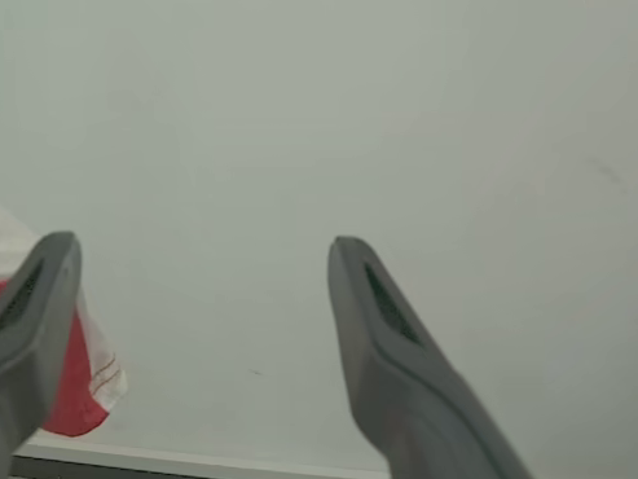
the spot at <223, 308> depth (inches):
29
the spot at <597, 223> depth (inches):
25
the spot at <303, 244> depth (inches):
27
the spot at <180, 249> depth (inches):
28
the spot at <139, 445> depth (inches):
33
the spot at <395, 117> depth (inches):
25
